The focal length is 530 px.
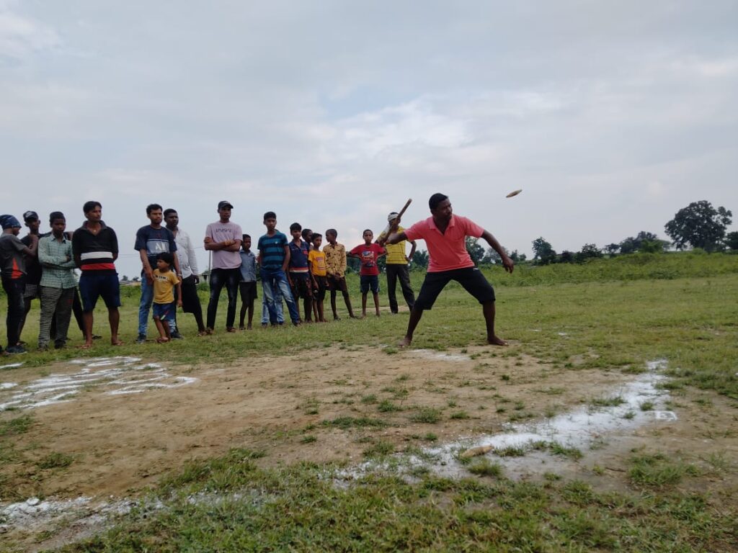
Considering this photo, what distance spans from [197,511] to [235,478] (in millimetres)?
276

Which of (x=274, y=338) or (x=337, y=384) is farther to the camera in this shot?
(x=274, y=338)

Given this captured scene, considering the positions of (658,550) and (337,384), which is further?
(337,384)

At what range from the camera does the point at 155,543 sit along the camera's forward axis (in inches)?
73.3

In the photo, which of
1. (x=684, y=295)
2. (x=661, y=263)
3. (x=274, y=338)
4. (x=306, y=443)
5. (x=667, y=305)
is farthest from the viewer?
(x=661, y=263)

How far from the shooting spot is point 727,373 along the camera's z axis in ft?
12.4

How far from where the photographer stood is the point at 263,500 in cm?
213

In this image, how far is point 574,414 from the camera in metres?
3.03

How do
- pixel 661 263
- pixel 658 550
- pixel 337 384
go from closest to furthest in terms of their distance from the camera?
pixel 658 550, pixel 337 384, pixel 661 263

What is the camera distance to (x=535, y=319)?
25.3 feet

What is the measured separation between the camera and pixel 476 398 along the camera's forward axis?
343 cm

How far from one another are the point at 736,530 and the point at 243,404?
109 inches

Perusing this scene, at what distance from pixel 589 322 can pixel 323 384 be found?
14.2ft

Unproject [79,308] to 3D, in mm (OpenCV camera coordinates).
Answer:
(-4426, 491, 8109)

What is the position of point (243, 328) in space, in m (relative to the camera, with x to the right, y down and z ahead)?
(-2.07, 0.86, 8.77)

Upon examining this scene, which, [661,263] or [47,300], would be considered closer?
[47,300]

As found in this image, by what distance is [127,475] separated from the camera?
248cm

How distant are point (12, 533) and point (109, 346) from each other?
5353 millimetres

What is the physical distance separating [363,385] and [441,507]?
6.42ft

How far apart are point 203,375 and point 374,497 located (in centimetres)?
307

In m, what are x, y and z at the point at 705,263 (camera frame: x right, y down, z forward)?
(11.95, -0.45, 18.84)

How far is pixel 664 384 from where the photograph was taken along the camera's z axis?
3572mm

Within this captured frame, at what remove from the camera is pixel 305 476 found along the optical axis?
7.59 ft
